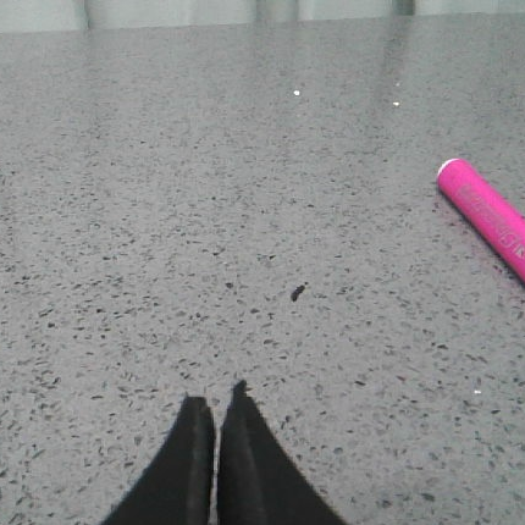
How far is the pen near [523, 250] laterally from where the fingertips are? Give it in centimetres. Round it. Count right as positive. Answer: 12
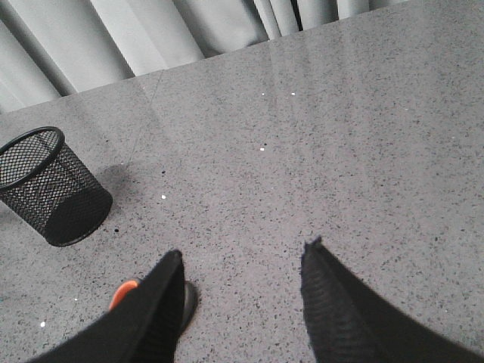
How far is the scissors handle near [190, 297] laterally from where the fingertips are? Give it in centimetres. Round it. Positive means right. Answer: -4
